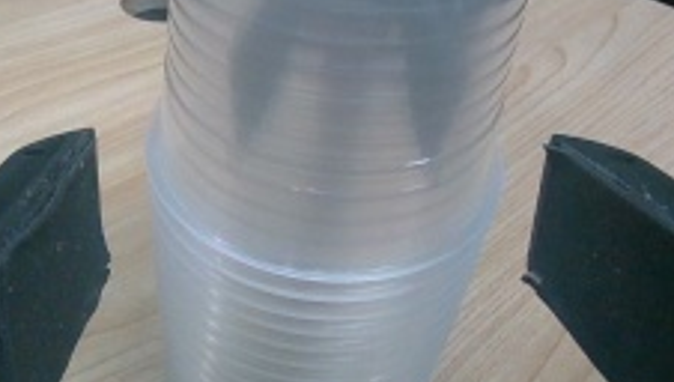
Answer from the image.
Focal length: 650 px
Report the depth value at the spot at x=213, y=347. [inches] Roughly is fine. 5
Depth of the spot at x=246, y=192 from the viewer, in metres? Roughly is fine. 0.10
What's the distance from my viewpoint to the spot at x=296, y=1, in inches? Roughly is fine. 3
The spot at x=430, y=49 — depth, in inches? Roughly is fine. 4
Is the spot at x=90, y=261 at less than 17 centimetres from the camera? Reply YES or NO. YES.
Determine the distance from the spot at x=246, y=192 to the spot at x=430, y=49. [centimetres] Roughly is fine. 4
